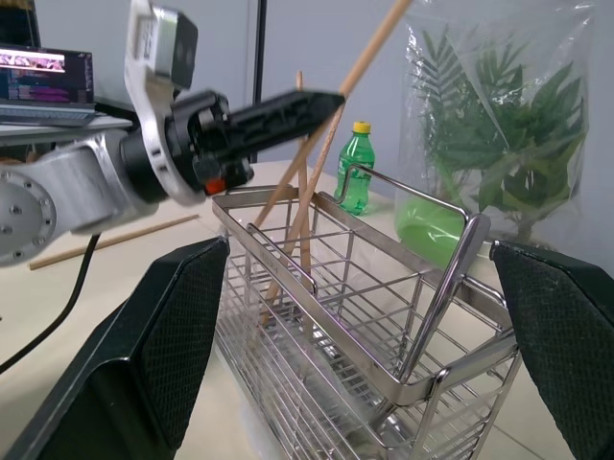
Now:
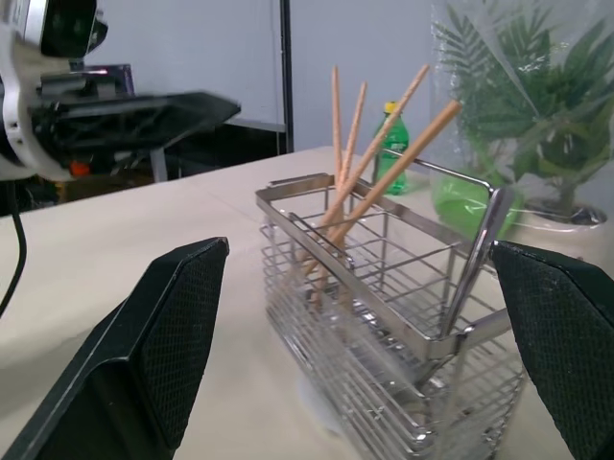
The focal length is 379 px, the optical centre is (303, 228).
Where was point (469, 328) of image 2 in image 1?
[443, 371]
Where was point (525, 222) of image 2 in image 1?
[484, 254]
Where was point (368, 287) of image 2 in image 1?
[328, 313]
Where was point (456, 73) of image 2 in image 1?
[428, 99]
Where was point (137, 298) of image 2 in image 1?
on the gripper
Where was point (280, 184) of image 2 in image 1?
[240, 192]
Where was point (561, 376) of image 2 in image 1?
on the gripper
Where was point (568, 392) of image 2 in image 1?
on the gripper
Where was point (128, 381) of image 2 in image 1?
on the gripper
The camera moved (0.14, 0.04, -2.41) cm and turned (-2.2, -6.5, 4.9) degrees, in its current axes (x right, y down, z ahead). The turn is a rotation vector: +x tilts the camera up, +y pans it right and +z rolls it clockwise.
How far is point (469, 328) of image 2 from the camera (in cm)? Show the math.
Same point in image 1: (443, 371)
Lens distortion: small
Without the rotation = (443, 371) rotated by (2.2, 6.5, -4.9) degrees = (504, 347)
Disparity in x = 504 − 469 = 35 px
Pixels from centre = 504 − 303 = 201 px
Depth = (focal length × move right − pixels from centre × move ahead) / disparity = (379 × 0.14 − 201 × (-2.41)) / 35 = (53.06 − (-484.41)) / 35 = 537.47 / 35 = 15.4 cm
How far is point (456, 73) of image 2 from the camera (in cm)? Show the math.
Same point in image 1: (428, 99)
Lens distortion: small
Without the rotation = (428, 99) rotated by (2.2, 6.5, -4.9) degrees = (467, 64)
Disparity in x = 467 − 456 = 11 px
Pixels from centre = 467 − 303 = 164 px
Depth = (focal length × move right − pixels from centre × move ahead) / disparity = (379 × 0.14 − 164 × (-2.41)) / 11 = (53.06 − (-395.24)) / 11 = 448.3 / 11 = 40.8 cm
